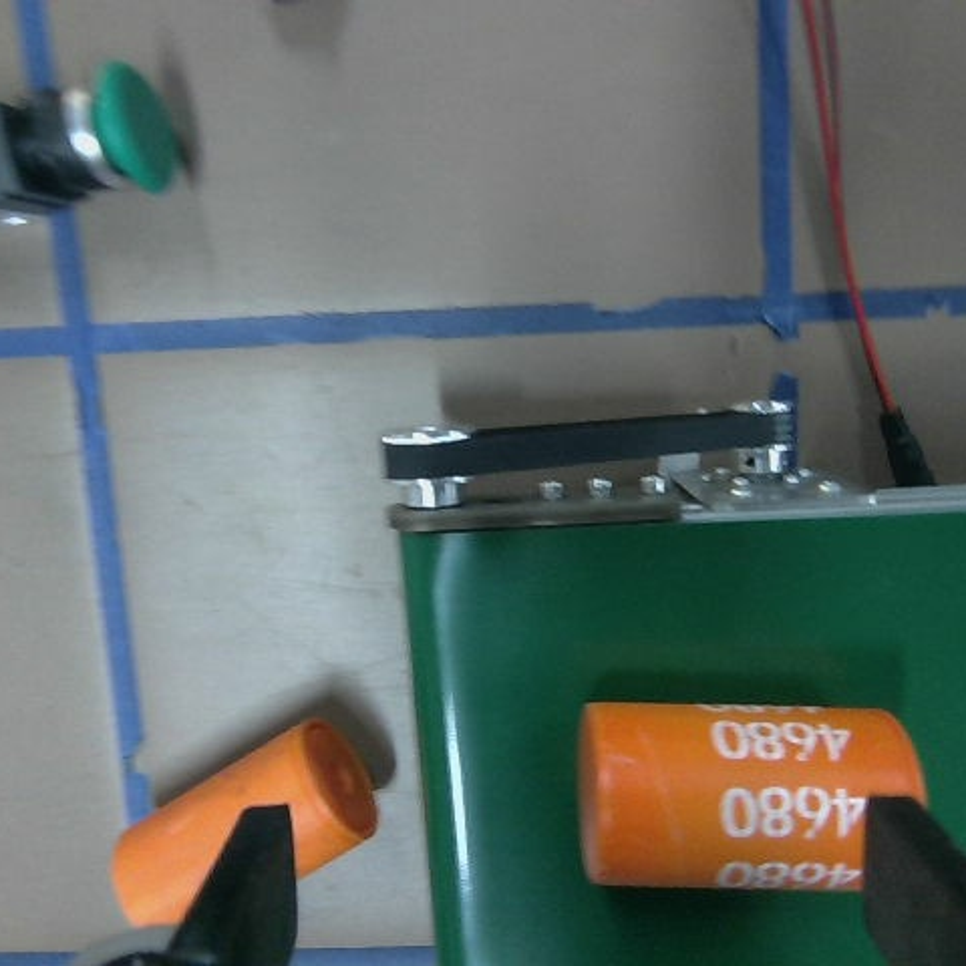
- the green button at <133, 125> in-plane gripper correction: Left 121 millimeters, up 150 millimeters.
